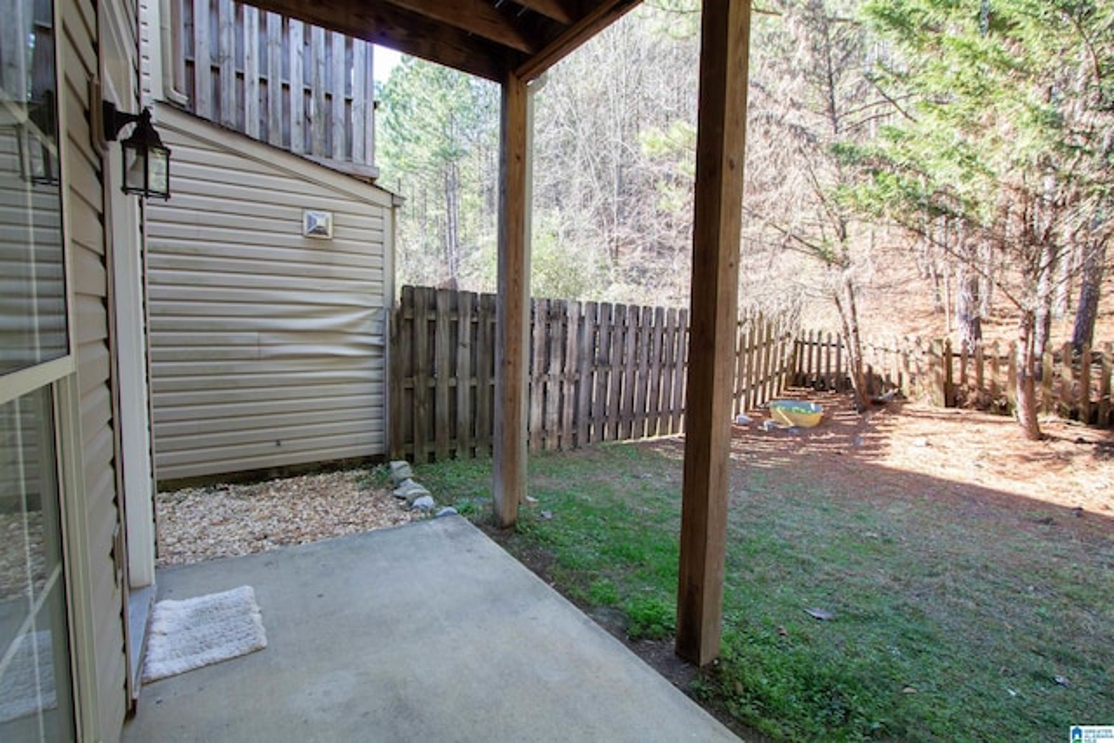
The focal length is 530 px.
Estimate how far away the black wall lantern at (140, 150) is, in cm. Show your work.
Edge pixels: (113, 103), (144, 197)
Real span: about 35.2 cm
Span in the image = sqrt((144 - 113)^2 + (197 - 103)^2) = 99 px
Distance = focal length * real span / span in the image = 530 * 35.2 / 99 = 188.4 cm
